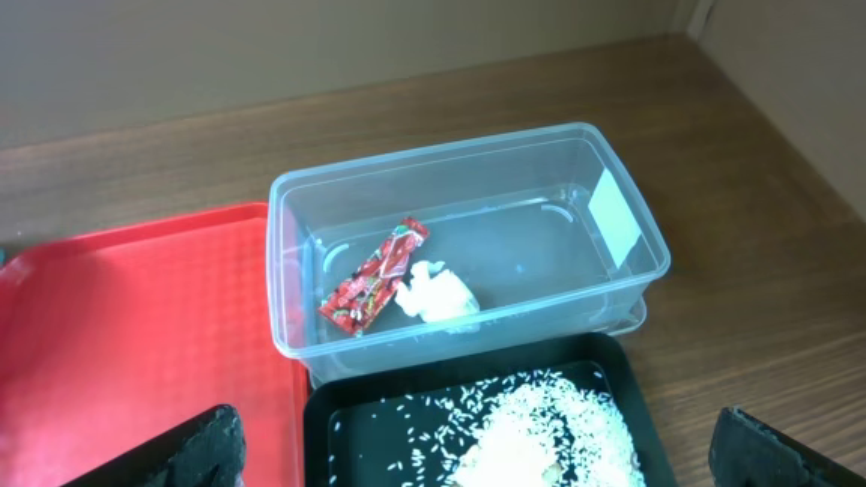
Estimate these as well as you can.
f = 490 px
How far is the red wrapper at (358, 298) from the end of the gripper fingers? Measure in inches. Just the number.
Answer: 15.1
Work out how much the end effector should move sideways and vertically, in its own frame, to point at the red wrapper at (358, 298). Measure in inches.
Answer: left 4.5, down 6.3
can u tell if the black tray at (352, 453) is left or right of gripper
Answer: left
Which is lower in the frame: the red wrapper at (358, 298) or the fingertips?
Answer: the fingertips
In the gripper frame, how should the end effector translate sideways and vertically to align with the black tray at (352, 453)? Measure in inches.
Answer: left 4.1, down 9.7
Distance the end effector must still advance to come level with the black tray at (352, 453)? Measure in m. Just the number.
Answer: 0.222
